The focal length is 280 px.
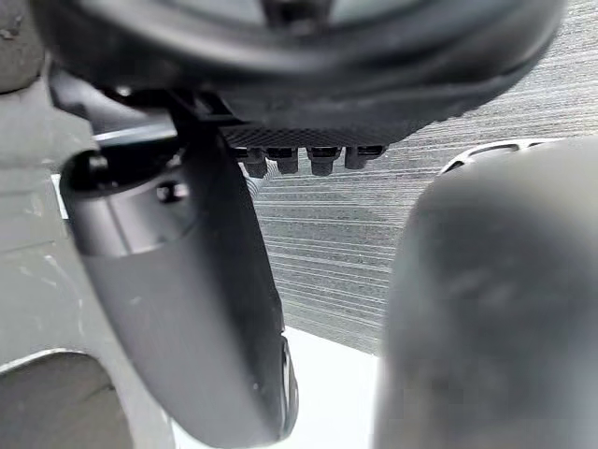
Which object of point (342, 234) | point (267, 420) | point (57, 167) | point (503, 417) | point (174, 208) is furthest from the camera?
point (342, 234)

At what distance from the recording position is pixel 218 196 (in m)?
0.056

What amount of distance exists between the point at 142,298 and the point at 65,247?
5.37 inches

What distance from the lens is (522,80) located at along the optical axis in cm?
44.8

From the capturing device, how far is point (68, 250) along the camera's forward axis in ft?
0.491

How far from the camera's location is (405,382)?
0.130 metres

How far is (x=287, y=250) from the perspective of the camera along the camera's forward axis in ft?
2.645

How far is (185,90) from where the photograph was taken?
0.052 m

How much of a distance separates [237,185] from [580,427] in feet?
0.432

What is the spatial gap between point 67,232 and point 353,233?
58.8cm

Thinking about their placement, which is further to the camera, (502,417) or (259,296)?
(502,417)

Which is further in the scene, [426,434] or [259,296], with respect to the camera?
[426,434]

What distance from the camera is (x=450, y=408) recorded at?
112 millimetres

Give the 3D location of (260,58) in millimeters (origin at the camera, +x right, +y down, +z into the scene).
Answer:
(-7, -28, 46)

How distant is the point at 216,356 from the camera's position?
0.194 feet

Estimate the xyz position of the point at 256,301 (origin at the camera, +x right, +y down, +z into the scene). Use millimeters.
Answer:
(-11, 17, 66)

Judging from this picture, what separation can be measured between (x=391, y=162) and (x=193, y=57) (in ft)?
1.961

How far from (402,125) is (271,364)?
67mm

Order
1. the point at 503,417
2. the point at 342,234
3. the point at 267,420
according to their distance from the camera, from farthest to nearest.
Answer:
the point at 342,234, the point at 503,417, the point at 267,420

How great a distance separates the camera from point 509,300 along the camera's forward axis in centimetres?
11.7

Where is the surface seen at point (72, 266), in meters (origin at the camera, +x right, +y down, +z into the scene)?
(-0.123, 0.020, 0.150)

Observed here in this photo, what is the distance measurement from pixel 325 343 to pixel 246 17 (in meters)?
0.813

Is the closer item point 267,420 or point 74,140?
point 267,420
